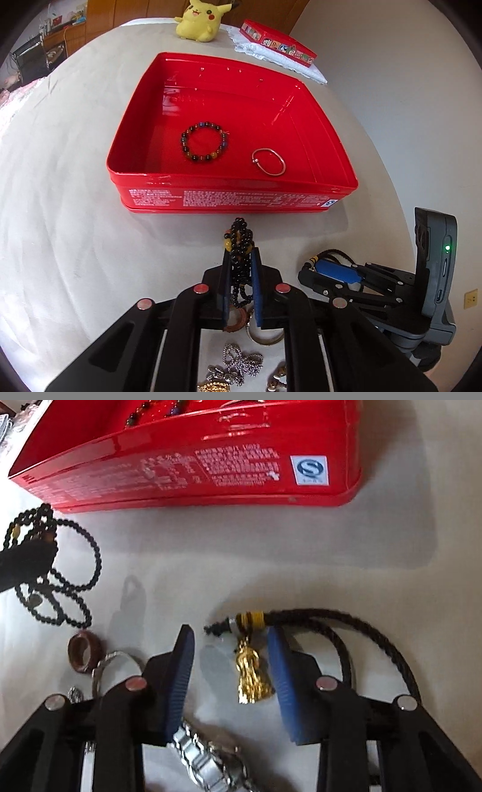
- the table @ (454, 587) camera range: 0.102 m.
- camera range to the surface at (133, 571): 0.159 m.
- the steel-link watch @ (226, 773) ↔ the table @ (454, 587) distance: 0.135 m.
